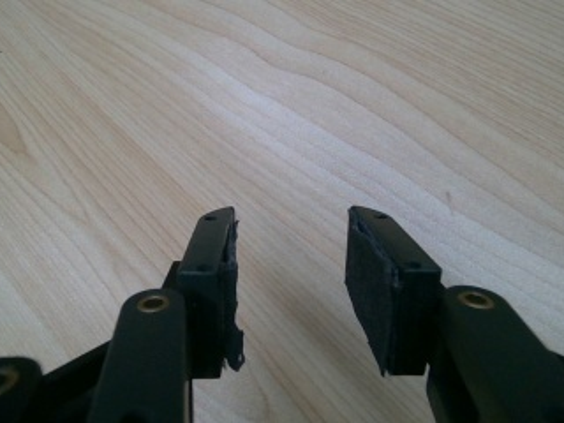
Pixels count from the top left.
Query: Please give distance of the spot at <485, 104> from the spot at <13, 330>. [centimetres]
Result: About 20.8 centimetres.
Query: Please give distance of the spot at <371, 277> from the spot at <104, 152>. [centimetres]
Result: About 13.4 centimetres.
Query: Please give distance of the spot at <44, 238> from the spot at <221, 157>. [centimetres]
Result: About 8.1 centimetres.
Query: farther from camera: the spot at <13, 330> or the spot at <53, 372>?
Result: The spot at <13, 330> sits farther back.
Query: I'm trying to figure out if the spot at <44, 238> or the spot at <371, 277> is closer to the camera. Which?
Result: That's the spot at <371, 277>.
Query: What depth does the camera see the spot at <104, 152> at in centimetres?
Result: Roughly 16.6 centimetres.
